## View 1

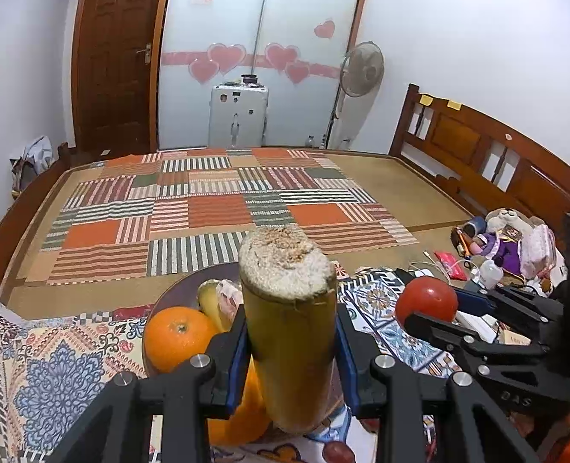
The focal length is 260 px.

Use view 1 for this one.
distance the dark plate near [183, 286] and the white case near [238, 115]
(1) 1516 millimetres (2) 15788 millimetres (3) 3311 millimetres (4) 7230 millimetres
(1) 1516 millimetres
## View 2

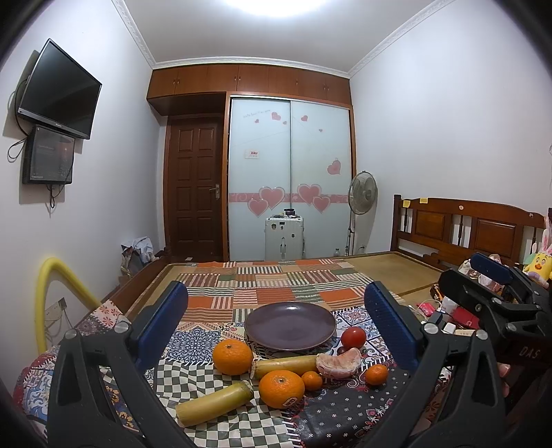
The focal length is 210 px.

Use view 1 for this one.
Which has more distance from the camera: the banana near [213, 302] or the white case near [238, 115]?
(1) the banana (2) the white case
(2) the white case
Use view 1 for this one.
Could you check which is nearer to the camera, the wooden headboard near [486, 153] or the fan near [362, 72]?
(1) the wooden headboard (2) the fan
(1) the wooden headboard
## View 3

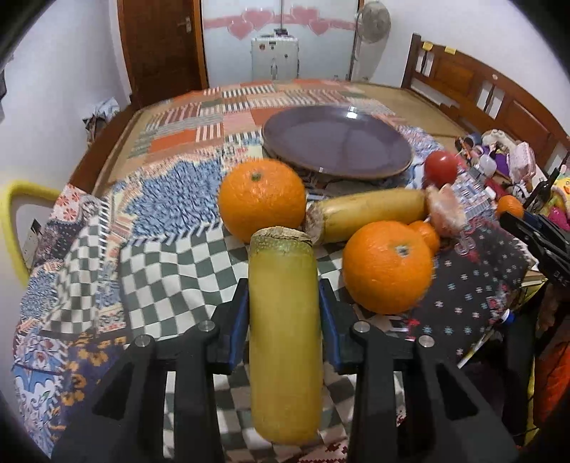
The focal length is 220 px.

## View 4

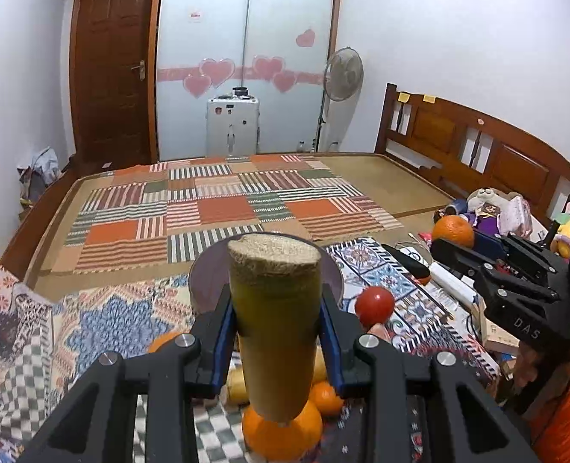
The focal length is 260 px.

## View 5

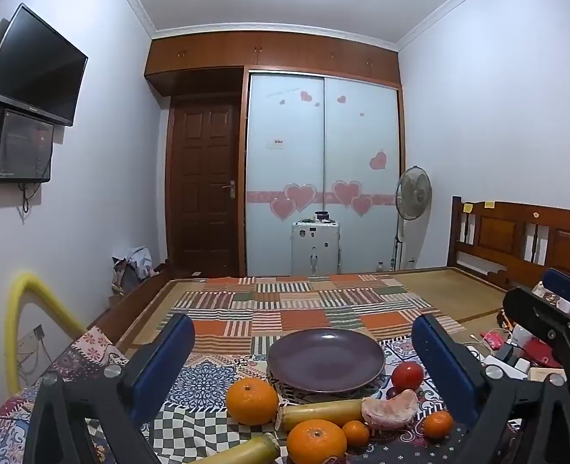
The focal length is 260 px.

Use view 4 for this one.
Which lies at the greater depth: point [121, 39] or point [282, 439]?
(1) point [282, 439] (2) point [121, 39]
(2) point [121, 39]
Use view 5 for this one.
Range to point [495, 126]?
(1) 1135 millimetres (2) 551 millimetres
(1) 1135 millimetres
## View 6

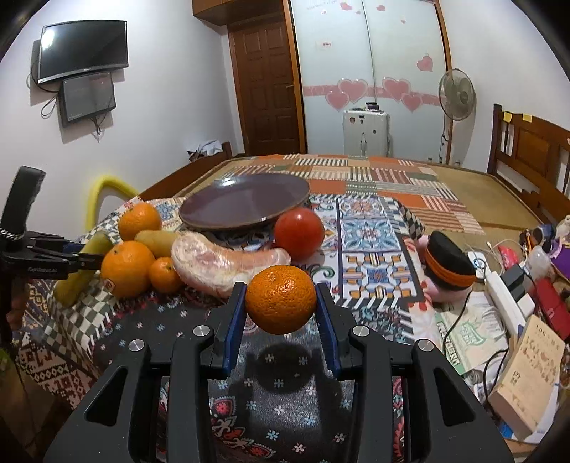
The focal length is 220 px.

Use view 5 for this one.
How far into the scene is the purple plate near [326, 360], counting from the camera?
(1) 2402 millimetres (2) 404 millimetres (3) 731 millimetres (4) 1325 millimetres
(2) 404 millimetres
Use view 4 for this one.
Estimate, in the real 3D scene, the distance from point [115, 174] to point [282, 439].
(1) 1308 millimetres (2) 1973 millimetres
(1) 1308 millimetres
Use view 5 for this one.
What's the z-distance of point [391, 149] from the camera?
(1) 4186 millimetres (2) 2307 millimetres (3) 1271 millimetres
(2) 2307 millimetres
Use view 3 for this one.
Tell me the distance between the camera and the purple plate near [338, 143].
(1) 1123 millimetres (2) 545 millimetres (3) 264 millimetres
(3) 264 millimetres
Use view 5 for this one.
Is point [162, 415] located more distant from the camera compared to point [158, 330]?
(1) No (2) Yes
(1) No
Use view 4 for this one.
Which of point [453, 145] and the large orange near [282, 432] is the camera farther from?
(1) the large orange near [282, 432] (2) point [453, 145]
(2) point [453, 145]
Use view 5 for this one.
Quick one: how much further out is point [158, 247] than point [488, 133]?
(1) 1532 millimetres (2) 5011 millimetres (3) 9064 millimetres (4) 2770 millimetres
(1) 1532 millimetres
